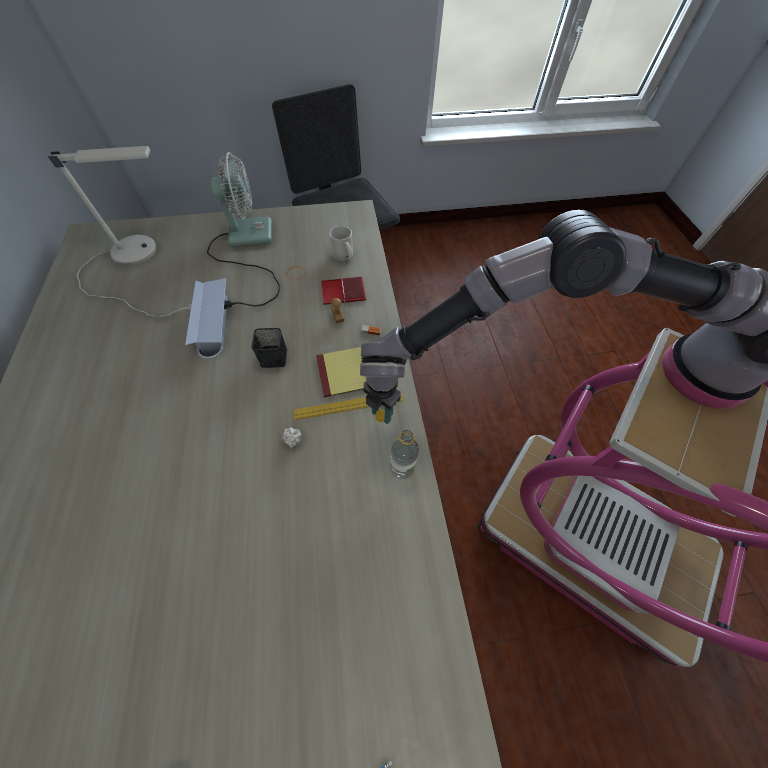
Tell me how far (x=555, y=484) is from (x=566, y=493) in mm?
52

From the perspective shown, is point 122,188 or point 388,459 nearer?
point 388,459

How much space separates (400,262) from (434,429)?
3.977ft

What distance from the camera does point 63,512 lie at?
915 millimetres

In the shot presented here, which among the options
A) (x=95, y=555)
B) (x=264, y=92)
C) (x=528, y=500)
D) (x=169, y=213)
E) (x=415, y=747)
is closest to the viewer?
(x=415, y=747)

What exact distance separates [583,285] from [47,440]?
4.342 feet

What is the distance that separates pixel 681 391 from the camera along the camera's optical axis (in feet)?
2.712

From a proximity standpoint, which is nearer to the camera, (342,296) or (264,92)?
(342,296)

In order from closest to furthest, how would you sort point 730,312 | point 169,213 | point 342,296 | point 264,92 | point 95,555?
point 730,312
point 95,555
point 342,296
point 264,92
point 169,213

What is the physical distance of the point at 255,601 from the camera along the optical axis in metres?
0.823

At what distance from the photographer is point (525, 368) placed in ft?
6.779

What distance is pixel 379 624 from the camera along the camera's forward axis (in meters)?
0.804

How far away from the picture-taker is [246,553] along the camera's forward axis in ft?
2.864

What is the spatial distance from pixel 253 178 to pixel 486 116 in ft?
4.741

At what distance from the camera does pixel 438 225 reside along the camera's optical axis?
2.696 meters

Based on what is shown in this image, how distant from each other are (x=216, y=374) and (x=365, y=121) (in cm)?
177.7

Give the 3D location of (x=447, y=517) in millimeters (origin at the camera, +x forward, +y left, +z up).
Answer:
(1653, -279, -587)

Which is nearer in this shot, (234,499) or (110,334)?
(234,499)

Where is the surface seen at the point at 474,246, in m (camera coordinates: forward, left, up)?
(2.584, -0.622, 0.945)

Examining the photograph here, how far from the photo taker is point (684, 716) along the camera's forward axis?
1316 mm

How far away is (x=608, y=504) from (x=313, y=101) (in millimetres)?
2196

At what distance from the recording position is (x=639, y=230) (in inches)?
106.11

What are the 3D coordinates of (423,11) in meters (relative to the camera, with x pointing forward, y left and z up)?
(1.743, -0.183, 1.726)
